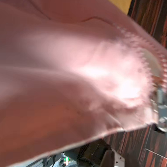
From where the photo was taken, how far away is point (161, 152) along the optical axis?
665 mm

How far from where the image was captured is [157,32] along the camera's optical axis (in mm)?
657

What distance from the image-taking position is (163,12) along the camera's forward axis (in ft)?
2.108

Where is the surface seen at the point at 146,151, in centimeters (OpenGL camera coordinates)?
(31.3, -31.6, -69.8)

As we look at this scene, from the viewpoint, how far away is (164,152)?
65.8cm

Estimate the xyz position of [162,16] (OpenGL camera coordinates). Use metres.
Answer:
(0.384, 0.307, -0.647)

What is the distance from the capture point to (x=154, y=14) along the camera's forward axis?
2.184 ft

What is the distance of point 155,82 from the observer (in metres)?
0.093

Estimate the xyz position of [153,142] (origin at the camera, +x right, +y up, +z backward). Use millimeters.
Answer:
(343, -268, -680)

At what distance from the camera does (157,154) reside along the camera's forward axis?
2.204ft

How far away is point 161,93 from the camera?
93 millimetres

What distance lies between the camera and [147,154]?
27.45 inches
